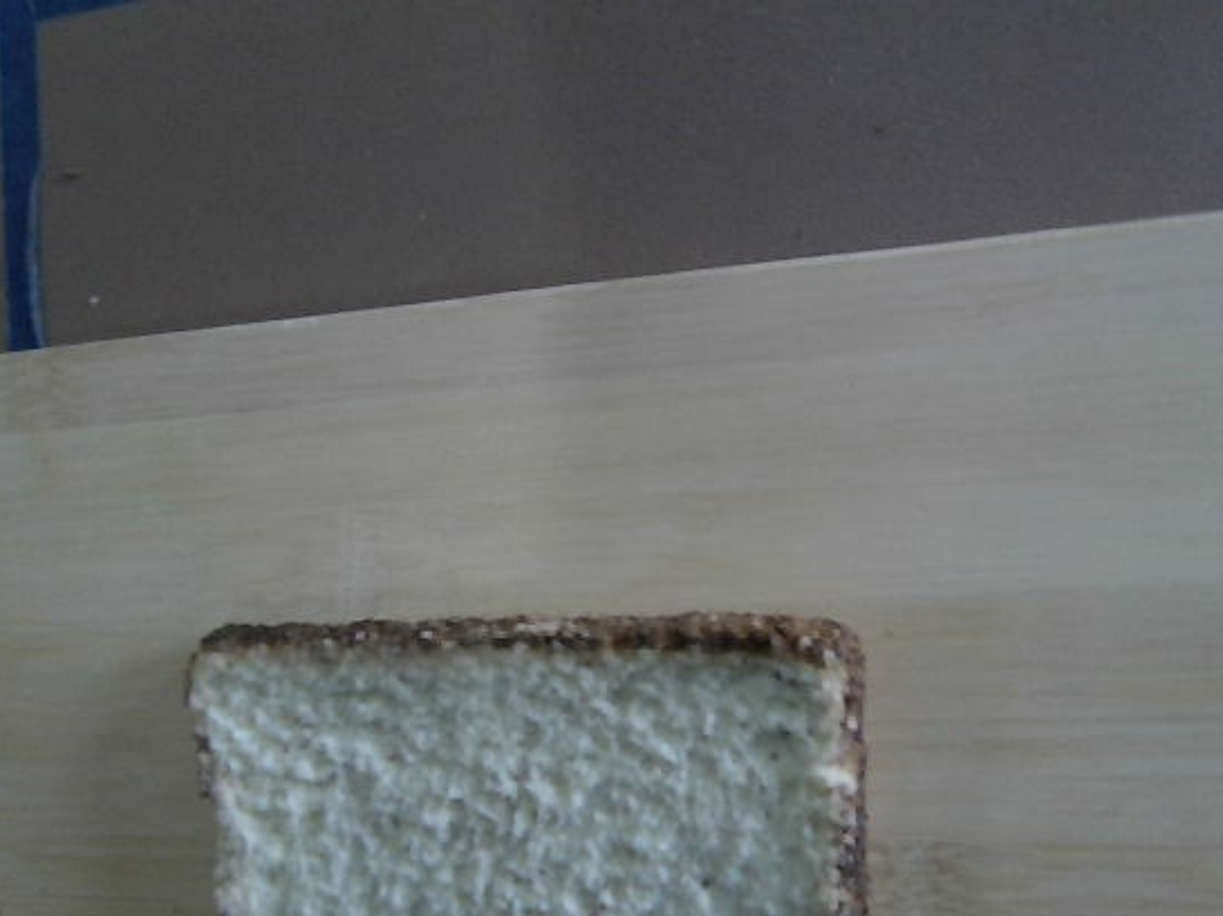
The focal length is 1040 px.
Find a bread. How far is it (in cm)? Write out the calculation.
Location: (523, 845)
Endpoints: (220, 844), (863, 844)
Size in the image = 863 - 220 = 643 px
True size ≈ 10.2 cm
Distance from the camera = focal length × true size / size in the image = 1040 × 10.2 / 643 = 16.5 cm
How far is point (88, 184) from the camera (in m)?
0.21
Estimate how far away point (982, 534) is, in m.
0.16
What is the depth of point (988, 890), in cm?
15.8
